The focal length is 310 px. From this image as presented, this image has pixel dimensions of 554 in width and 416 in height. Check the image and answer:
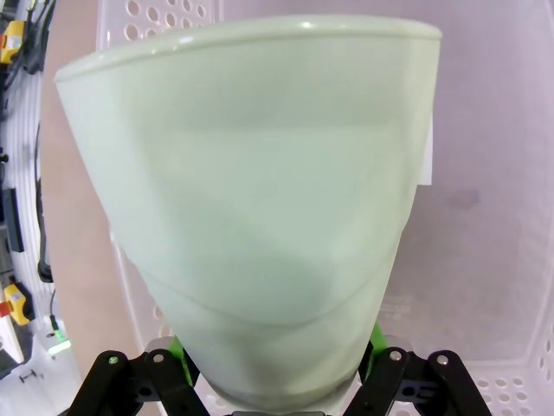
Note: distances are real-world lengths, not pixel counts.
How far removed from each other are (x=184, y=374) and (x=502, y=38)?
201mm

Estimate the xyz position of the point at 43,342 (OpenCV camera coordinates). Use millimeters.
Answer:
(-449, 235, 451)

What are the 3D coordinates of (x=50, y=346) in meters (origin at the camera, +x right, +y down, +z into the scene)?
(-0.422, 0.234, 0.442)

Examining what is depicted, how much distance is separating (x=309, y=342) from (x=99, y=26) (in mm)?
268

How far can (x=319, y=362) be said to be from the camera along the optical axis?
3.34 inches

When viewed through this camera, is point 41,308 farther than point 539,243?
Yes

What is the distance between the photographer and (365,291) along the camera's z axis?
0.242 feet

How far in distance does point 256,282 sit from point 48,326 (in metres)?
0.692

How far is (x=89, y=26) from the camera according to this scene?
19.5 centimetres

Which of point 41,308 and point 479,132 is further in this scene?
point 41,308

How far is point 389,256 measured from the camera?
0.073 metres

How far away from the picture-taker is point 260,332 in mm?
74

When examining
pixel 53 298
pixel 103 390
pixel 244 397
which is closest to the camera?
pixel 103 390

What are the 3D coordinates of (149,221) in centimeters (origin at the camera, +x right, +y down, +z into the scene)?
(-2.6, 0.0, 5.9)

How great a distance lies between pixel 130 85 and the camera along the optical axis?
1.87 inches

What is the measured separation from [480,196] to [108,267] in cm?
26.1

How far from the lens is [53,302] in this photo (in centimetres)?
48.7

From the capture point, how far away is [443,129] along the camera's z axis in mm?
131

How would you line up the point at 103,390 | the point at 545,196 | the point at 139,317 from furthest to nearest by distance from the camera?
the point at 139,317 > the point at 545,196 > the point at 103,390

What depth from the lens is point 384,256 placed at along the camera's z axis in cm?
7.1

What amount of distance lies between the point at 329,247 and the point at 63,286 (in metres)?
0.315

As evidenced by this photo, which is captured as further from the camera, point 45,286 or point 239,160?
point 45,286

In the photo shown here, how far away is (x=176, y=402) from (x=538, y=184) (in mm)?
178
